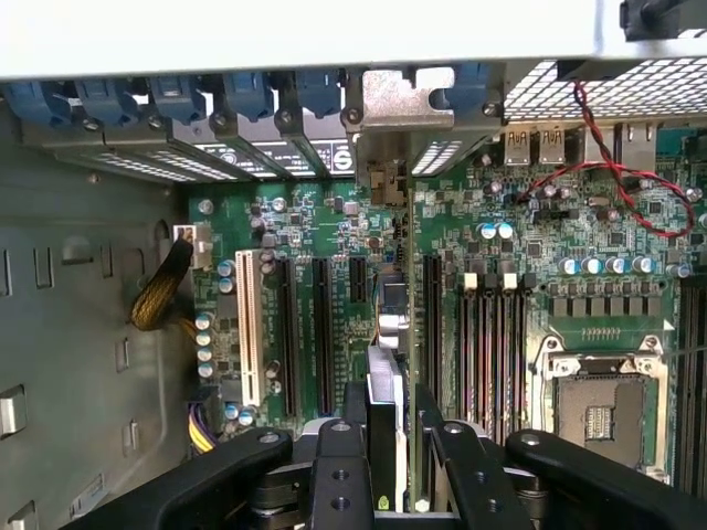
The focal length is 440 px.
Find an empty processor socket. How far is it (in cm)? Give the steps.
Position in the image: (602, 410)
Endpoints: (556, 415), (642, 422)
Size in pixels = sqrt((642 - 556)^2 + (422 - 415)^2) = 86 px
Physical size: about 4.9 cm
Depth = focal length * physical size / size in pixels = 440 * 4.9 / 86 = 25.1 cm
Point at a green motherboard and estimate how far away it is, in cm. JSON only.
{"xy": [330, 220], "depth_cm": 24.4}
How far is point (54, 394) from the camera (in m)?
0.149
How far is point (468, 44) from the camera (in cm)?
8.8
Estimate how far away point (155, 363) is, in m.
0.219
